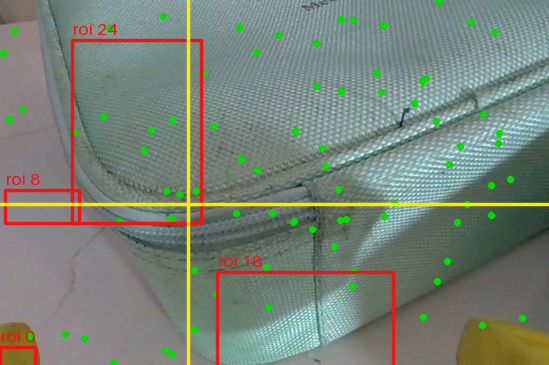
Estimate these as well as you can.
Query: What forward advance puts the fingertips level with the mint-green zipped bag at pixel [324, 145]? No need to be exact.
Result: 3 centimeters
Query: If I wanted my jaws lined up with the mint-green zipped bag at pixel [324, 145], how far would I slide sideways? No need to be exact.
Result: Right by 2 centimeters
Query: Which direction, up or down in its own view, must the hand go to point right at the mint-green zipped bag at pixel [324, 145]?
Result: Up
